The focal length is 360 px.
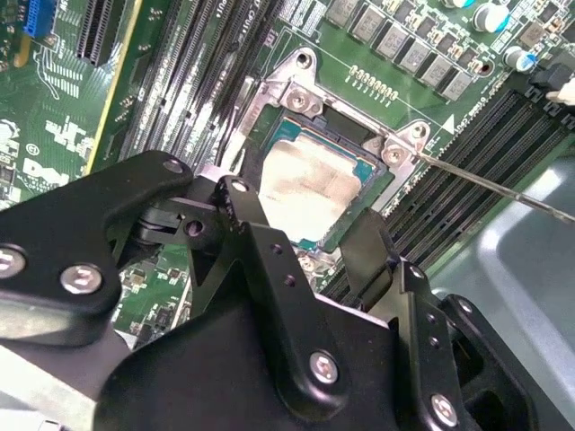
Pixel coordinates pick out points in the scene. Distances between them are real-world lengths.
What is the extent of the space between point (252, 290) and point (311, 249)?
10.1 centimetres

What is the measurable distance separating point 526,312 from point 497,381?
6.9cm

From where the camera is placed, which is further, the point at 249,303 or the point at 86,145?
the point at 86,145

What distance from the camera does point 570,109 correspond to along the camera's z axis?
0.13 m

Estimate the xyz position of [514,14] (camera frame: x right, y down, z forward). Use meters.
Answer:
(0.082, -0.071, 0.126)

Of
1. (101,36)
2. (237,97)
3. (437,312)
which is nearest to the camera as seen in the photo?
(437,312)

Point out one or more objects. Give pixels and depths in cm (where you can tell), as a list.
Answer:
- cpu [310,185]: 15.4 cm
- thin metal lever [495,185]

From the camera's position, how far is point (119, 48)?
0.427 feet

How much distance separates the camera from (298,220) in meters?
0.16

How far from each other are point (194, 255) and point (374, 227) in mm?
68

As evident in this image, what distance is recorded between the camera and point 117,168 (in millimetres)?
90

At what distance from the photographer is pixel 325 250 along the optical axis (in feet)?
0.59

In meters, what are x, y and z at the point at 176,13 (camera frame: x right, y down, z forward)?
(-0.038, -0.070, 0.123)

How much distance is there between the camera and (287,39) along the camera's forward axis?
0.424ft

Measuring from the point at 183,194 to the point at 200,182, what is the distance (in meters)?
0.01

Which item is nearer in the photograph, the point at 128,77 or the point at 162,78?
the point at 128,77

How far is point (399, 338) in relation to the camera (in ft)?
0.28

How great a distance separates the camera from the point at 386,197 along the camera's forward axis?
0.547 feet
